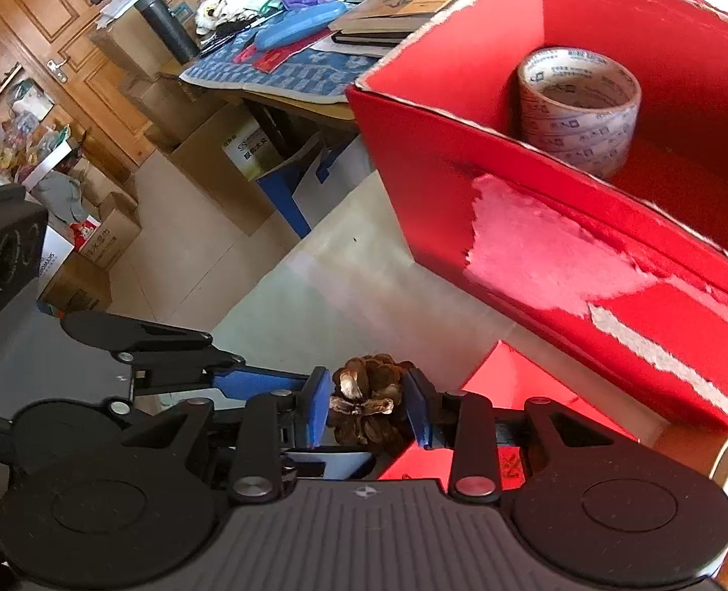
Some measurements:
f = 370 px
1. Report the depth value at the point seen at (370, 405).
151 millimetres
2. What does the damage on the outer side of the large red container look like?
Torn, peeled-off patches
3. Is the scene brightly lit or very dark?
Brightly lit
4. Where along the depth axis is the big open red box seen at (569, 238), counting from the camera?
104 millimetres
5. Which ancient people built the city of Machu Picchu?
The Inca built Machu Picchu in the Andes of Peru.
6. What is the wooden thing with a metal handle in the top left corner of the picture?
Door
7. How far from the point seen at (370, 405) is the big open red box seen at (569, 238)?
99 millimetres
